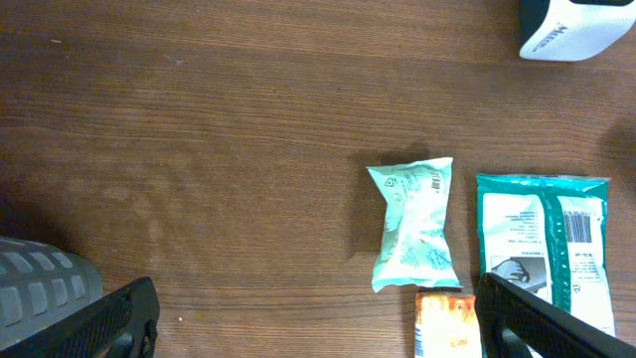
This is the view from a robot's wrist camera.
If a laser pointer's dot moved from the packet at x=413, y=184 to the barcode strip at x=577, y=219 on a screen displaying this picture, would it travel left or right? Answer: right
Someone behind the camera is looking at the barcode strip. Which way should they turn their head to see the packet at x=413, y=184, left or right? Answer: left
